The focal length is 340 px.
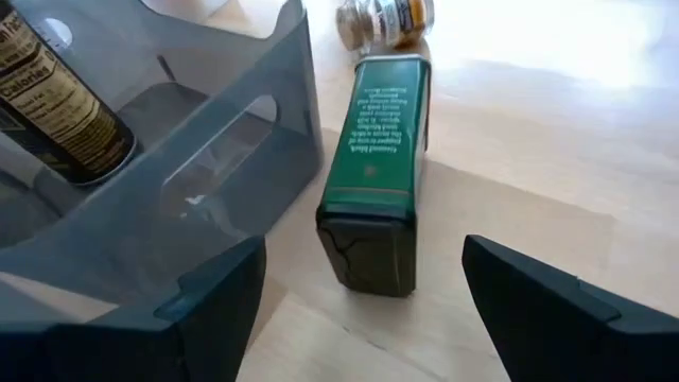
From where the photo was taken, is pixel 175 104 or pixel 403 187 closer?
pixel 403 187

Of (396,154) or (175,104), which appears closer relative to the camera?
(396,154)

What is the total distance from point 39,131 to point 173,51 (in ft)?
0.323

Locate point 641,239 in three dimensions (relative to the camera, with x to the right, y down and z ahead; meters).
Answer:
(0.124, 0.020, 0.140)

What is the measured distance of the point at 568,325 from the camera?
6.8cm

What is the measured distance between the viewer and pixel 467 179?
174mm

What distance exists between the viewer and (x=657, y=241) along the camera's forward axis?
138mm

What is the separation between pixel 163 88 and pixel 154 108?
2.3 centimetres

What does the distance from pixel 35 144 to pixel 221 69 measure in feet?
0.360

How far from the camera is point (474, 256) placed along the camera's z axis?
0.353ft

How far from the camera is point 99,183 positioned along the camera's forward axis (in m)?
0.215

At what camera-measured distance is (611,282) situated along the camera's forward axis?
132 mm

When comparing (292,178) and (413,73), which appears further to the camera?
(292,178)

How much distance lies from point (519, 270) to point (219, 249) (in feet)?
0.366

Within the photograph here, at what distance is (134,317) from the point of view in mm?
58

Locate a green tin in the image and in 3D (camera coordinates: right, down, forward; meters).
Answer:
(377, 185), at (0.012, -0.002, 0.106)

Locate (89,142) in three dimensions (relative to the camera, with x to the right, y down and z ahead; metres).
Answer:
(-0.143, -0.028, 0.198)

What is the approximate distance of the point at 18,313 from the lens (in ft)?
0.556
